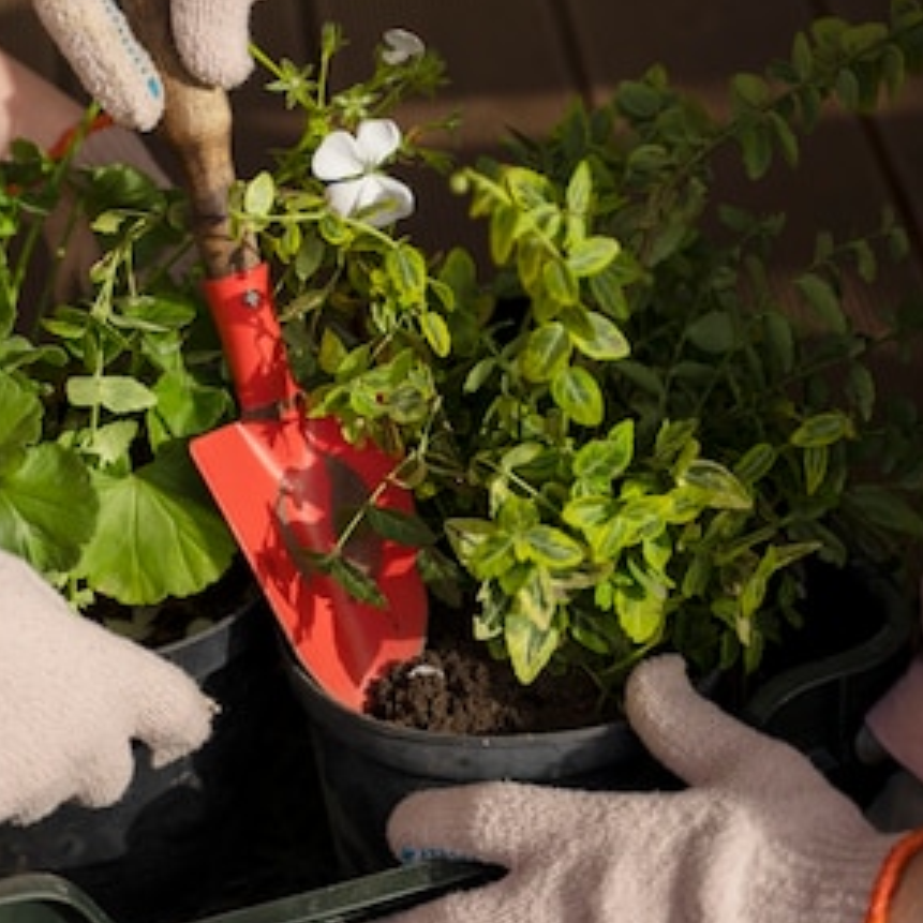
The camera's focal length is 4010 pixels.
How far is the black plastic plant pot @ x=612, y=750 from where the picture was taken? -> 139 centimetres
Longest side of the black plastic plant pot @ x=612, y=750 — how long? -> 21 centimetres
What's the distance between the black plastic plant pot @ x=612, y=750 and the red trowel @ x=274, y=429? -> 17 centimetres
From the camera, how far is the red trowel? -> 143 centimetres
